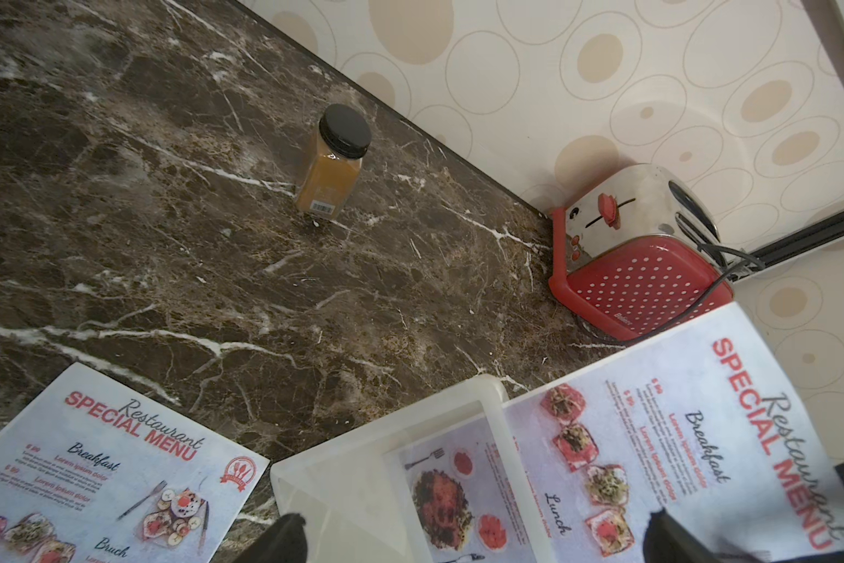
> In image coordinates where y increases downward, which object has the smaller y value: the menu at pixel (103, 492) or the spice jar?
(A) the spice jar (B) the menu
(A) the spice jar
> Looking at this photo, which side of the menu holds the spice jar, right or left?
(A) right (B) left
(A) right
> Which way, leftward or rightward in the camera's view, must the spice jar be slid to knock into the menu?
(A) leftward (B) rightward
(A) leftward
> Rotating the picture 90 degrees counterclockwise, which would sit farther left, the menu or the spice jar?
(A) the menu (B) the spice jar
(B) the spice jar
